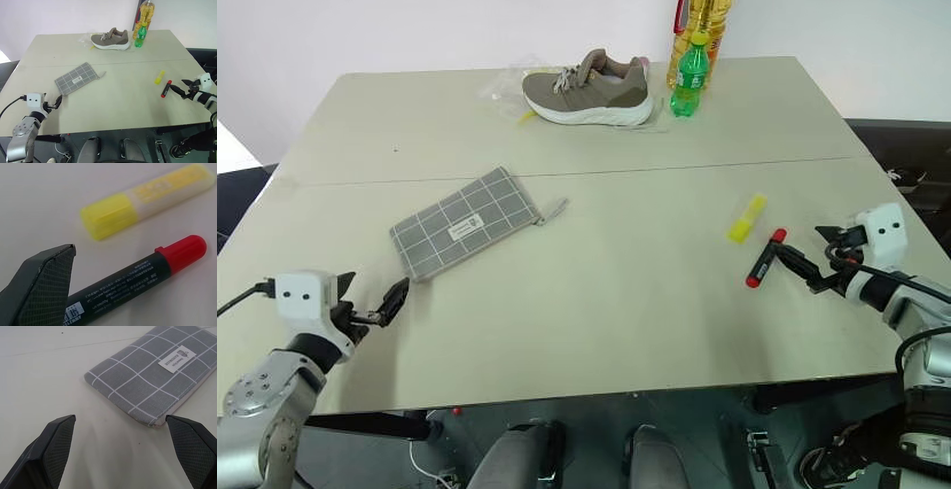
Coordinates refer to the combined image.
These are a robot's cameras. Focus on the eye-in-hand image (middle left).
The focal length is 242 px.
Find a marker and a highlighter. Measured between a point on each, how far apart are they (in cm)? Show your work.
Marker: at (134, 276), depth ≈ 13.5 cm
Highlighter: at (146, 200), depth ≈ 17.3 cm
Gap across the image ≈ 4.9 cm
Depth gap = 17.3 - 13.5 = 3.8 cm
Straight-line distance = √(gap across the image² + depth gap²) = √(4.9² + 3.8²) = 6.2 cm
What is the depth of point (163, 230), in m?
0.177
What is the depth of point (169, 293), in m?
0.150
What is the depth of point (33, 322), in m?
0.062
